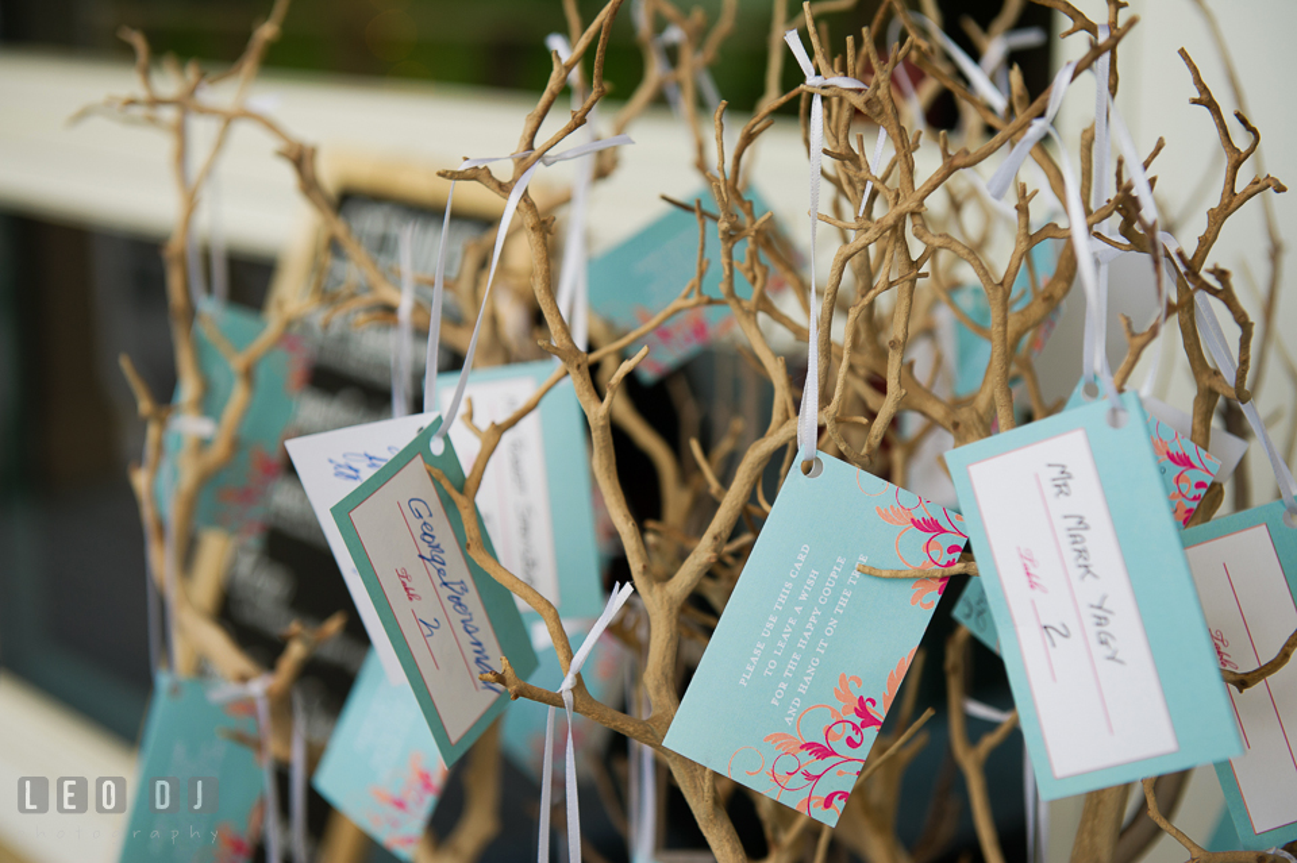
* **the white label on card located at x=1072, y=605 long side:** 8.0 centimeters
* **the ribbon loop located at x=491, y=270 span:** 9.1 centimeters
* **max dimension of the hanging tag located at x=1092, y=600:** 8.9 centimeters
* **which farther the ribbon loop located at x=491, y=270 or the hanging tag located at x=1092, y=600:** the ribbon loop
* **the hanging tag located at x=1092, y=600 breadth:** 4.7 centimeters
* **the white label on card located at x=1072, y=605 grasp width:** 3.0 centimeters
